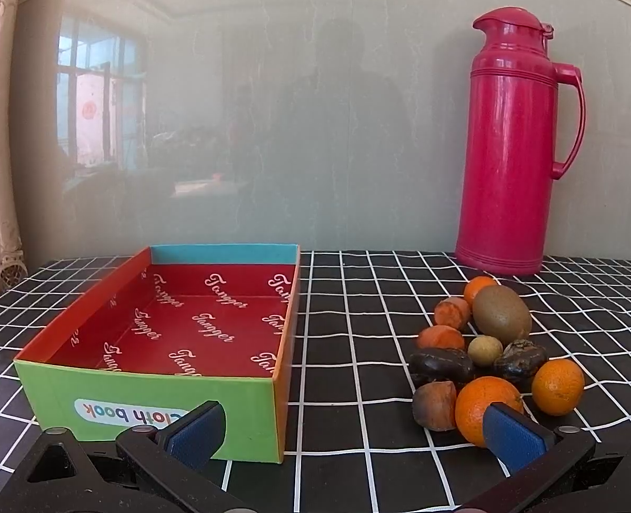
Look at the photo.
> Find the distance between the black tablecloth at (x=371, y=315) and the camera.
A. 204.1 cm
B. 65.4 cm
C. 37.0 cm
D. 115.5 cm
C.
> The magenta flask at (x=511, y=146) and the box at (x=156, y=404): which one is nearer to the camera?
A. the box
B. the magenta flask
A.
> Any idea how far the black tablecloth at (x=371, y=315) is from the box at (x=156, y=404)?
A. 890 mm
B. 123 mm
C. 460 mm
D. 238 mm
D.
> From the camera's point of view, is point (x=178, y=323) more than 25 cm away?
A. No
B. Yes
B.
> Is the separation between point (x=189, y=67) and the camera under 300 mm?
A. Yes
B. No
B.
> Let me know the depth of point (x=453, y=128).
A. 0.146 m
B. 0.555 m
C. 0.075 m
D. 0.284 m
B.
